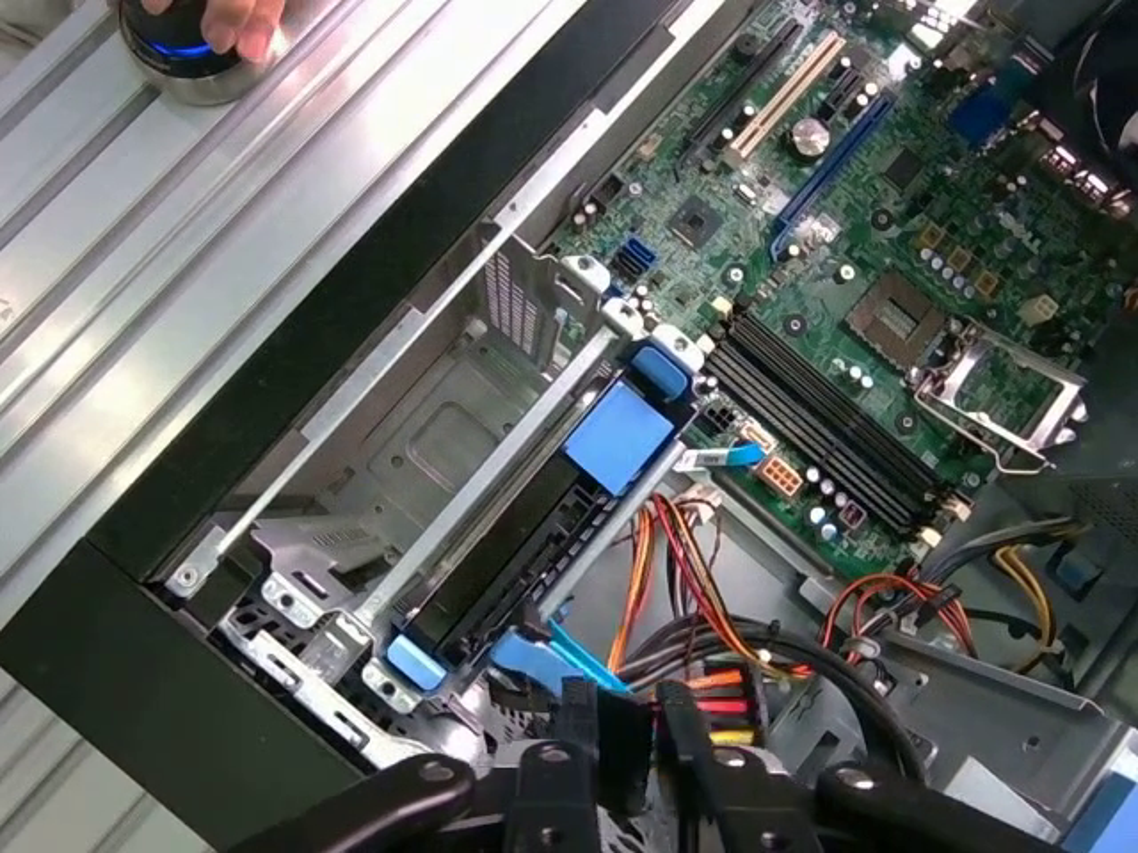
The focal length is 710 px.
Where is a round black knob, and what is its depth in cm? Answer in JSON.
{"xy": [168, 39], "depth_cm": 33.5}
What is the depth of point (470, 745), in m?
0.22
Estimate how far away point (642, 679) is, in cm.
29.2
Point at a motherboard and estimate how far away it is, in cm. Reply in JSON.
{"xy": [872, 235], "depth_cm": 37.2}
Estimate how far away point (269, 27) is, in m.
0.34
